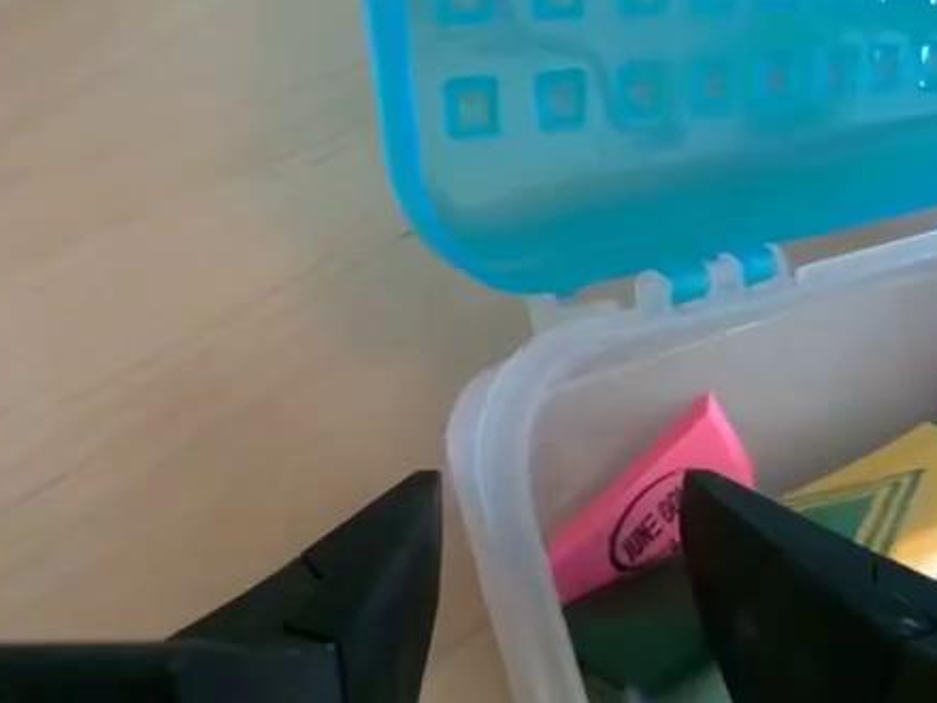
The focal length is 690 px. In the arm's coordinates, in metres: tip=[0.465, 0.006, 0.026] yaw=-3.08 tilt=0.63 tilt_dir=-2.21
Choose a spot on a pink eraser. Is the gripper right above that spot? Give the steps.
Pink eraser: pixel (618, 537)
Spot straight below the gripper: (509, 503)
Offset right in the picture: about 0.018 m
Offset up in the picture: about -0.006 m
Picture right, in the arm's axes = (cos(yaw), sin(yaw)) = (cos(-3.08), sin(-3.08)) = (-0.998, -0.062)
Picture up, in the arm's axes = (-sin(yaw), cos(yaw)) = (0.062, -0.998)
Move = offset right * picture right + offset up * picture up = 0.018 * (-0.998, -0.062) + (-0.006) * (0.062, -0.998) = (-0.018, 0.005) m
New position = tip + move = (0.465, 0.006) + (-0.018, 0.005) = (0.447, 0.011) m
Length of the move = sqrt((-0.018)^2 + 0.005^2) = 0.019 m
Lined up (within 0.02 m)? 0.019 < 0.02, so yes
